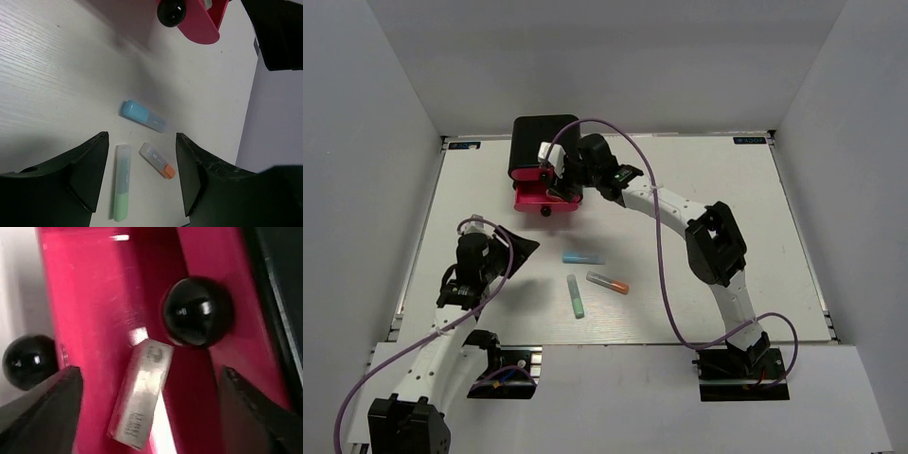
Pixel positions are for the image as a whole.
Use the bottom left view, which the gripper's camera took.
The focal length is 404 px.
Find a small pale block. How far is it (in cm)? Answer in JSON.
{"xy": [140, 393], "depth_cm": 19.9}
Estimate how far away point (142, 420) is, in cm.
19.6
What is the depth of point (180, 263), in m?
0.240
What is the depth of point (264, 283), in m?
0.141
